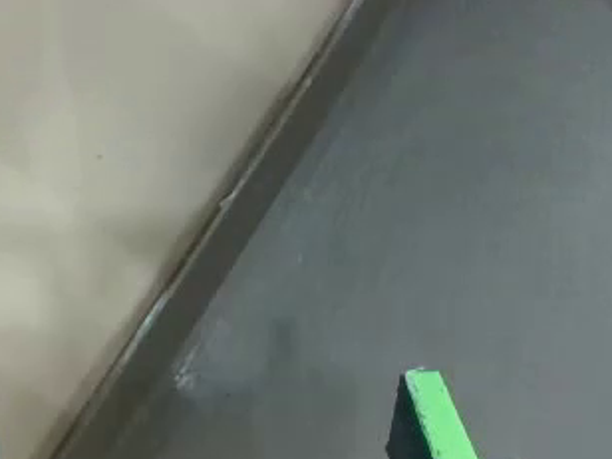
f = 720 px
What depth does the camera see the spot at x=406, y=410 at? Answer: 13 centimeters
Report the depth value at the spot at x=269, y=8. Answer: 27 centimeters
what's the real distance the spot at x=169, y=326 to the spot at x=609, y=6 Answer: 25 centimeters
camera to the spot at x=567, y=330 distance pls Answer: 29 centimeters
